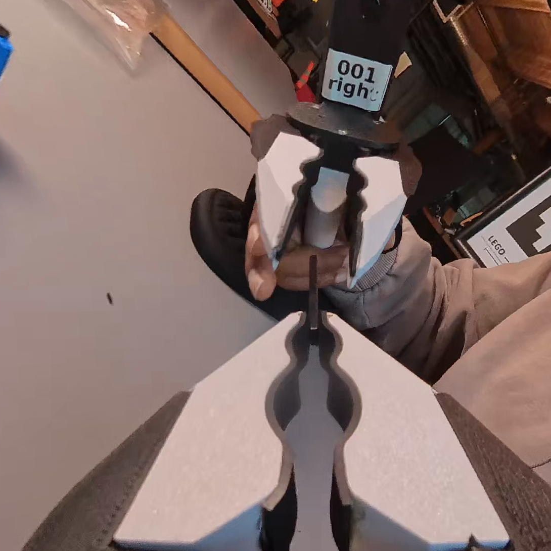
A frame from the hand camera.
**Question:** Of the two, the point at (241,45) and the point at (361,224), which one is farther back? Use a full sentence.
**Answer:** As for the point at (241,45) and the point at (361,224), the farther away is the point at (241,45).

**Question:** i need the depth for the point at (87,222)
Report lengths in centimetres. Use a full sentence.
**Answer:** The point at (87,222) is at a depth of 25.8 cm.

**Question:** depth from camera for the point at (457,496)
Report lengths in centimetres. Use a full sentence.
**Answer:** The point at (457,496) lies at roughly 6.3 cm from the camera.

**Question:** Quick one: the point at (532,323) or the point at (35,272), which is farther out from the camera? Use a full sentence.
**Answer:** As for the point at (35,272) and the point at (532,323), the farther away is the point at (532,323).

